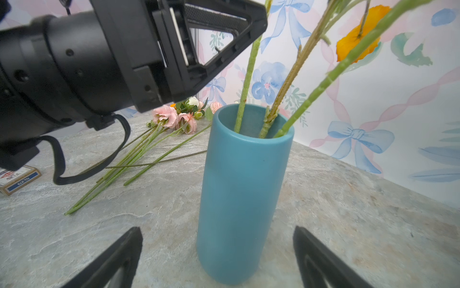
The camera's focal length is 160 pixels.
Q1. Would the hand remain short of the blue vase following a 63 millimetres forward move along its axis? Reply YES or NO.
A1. NO.

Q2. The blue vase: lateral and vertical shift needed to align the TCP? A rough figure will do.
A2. 24 millimetres right and 20 millimetres up, then it's aligned.

